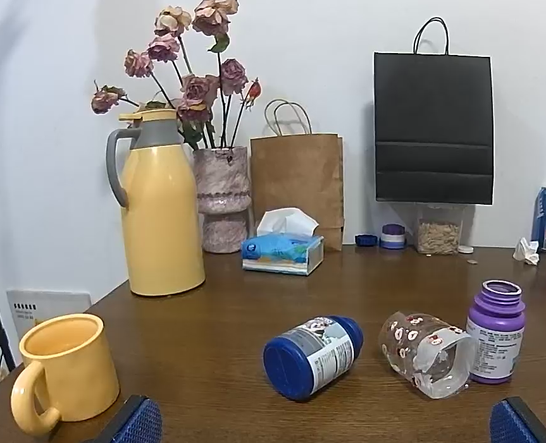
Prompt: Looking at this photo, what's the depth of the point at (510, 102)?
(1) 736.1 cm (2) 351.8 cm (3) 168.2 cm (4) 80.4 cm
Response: (4) 80.4 cm

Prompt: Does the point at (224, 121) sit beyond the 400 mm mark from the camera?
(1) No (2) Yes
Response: (2) Yes

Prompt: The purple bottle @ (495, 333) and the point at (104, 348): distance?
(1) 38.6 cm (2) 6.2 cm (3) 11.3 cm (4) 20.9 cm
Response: (1) 38.6 cm

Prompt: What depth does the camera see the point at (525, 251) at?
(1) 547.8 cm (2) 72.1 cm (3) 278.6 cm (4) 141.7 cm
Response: (2) 72.1 cm

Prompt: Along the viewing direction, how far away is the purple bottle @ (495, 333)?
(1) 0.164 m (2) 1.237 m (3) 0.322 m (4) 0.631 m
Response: (3) 0.322 m

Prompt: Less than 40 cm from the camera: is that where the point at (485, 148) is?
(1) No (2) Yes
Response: (1) No

